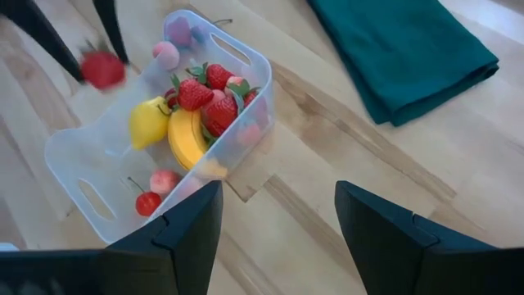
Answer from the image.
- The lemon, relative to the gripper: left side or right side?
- left
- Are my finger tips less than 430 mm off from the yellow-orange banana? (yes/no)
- yes
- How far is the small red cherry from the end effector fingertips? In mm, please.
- 208 mm
